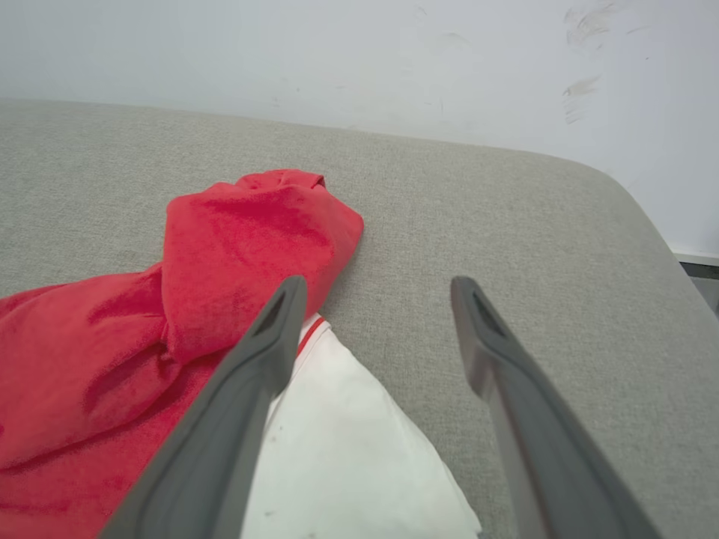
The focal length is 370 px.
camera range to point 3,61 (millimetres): 604
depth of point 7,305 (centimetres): 19.5
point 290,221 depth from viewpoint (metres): 0.215
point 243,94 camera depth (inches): 24.0
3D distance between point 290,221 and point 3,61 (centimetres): 76.4
